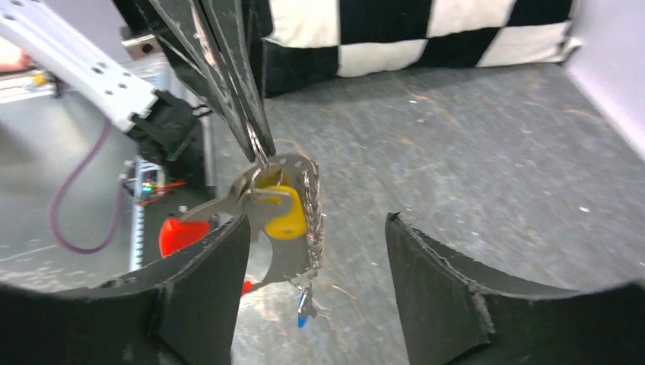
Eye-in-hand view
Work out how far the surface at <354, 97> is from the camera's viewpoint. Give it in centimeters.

~63.0 cm.

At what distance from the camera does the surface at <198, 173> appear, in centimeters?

~54.3 cm.

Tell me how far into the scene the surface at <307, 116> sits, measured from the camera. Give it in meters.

~0.610 m.

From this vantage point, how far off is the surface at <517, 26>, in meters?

~0.572 m.

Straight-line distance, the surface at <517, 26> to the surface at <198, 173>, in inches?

~23.9 in.

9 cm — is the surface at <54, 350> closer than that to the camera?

Yes.

